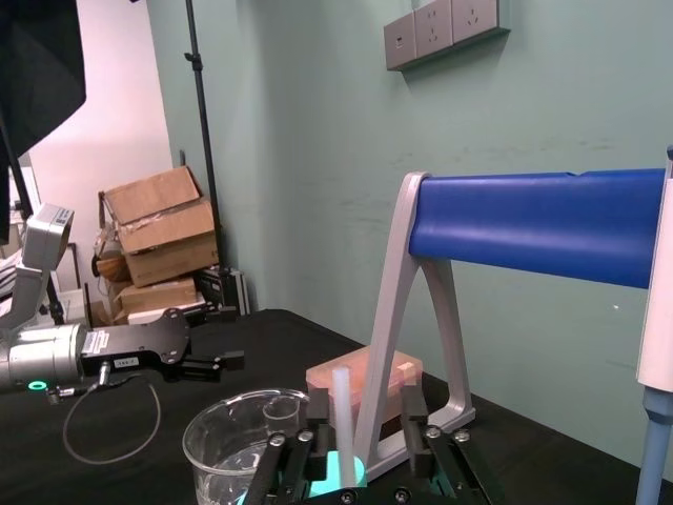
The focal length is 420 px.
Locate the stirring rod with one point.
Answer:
(342, 420)

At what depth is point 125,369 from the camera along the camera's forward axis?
15.62 inches

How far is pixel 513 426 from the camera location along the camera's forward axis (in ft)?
1.441

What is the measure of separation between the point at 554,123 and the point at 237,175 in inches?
50.66

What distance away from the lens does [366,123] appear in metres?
0.972

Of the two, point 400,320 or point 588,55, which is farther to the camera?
point 588,55

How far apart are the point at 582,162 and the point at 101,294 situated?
8.046 feet

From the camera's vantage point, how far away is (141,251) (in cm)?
168.3

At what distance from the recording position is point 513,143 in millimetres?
686

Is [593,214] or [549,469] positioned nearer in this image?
[593,214]

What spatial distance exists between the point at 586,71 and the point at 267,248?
1188 mm

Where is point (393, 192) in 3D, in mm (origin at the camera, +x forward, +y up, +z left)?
(943, 153, -121)

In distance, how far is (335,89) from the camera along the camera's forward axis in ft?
3.416

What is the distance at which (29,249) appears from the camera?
12.40 inches

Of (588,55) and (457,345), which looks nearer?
(457,345)

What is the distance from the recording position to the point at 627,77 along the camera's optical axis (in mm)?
539

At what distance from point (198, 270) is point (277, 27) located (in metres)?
1.072

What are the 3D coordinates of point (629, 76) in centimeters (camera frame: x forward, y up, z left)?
(53.8, 24.0, -37.9)
